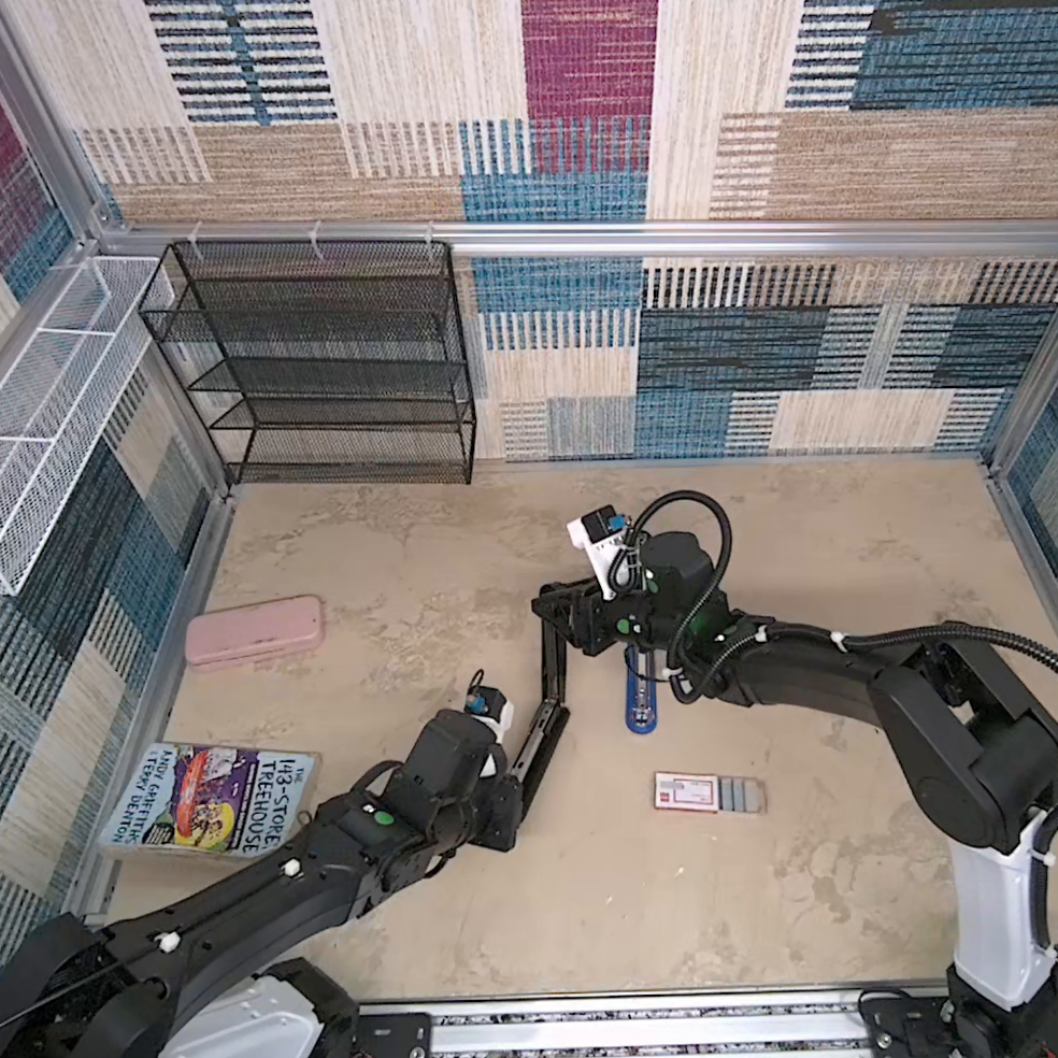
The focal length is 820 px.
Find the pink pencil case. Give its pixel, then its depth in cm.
(291, 624), 103.0 cm
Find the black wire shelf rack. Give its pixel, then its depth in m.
(312, 362), 1.133 m
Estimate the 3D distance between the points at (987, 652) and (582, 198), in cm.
68.4
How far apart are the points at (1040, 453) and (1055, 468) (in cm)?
4.0
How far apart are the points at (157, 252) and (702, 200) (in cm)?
63.1
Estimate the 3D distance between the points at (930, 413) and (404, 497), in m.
0.80
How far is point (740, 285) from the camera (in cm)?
106.7
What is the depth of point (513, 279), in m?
1.04
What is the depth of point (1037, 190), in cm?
96.9
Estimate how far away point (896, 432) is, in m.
1.26
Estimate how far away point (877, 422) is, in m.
1.25
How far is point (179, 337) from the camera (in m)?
1.08
